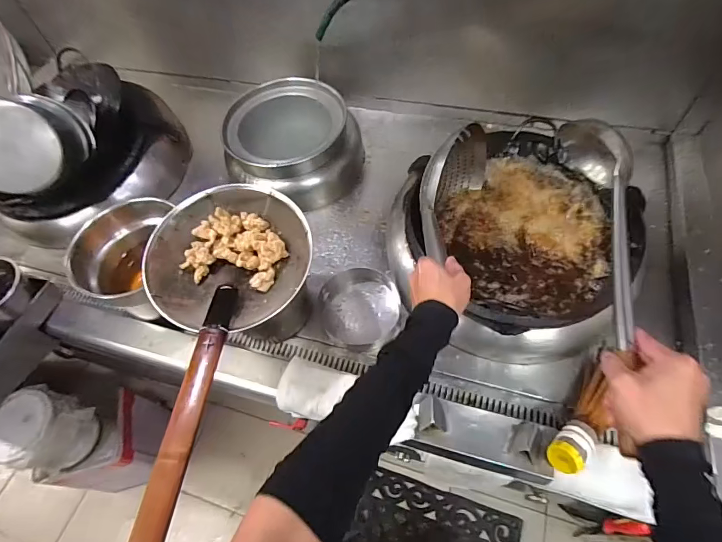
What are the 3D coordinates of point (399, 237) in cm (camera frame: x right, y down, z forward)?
(8.5, -7.4, 92.0)

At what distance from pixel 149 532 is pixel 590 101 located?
4.095 ft

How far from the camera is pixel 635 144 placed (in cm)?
107.7

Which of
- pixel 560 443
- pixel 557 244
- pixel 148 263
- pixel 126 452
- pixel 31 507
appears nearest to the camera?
pixel 560 443

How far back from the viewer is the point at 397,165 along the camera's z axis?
129.0 centimetres

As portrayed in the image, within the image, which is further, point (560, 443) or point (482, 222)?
point (482, 222)

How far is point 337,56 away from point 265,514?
1.11 meters

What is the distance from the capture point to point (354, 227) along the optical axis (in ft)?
3.44

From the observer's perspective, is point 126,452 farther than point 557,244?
Yes

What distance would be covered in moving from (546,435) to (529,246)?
347 mm

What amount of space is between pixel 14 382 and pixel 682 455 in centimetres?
118.1

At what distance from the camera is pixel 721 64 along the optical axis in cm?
87.4

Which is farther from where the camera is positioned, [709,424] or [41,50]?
[41,50]

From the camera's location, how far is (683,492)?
14.59 inches

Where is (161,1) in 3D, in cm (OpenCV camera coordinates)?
(-58.5, -78.8, 121.0)

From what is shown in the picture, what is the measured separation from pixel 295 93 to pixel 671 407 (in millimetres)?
993

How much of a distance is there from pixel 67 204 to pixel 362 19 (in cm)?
88.1

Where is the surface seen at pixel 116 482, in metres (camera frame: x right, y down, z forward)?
(-0.817, 0.706, 1.379)

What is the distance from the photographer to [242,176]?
1.05m

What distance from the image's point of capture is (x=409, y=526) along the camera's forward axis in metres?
1.31

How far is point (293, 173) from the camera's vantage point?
106.3 centimetres

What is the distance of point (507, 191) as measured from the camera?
2.915 feet

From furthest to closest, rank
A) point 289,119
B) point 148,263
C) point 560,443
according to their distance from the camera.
point 289,119
point 148,263
point 560,443
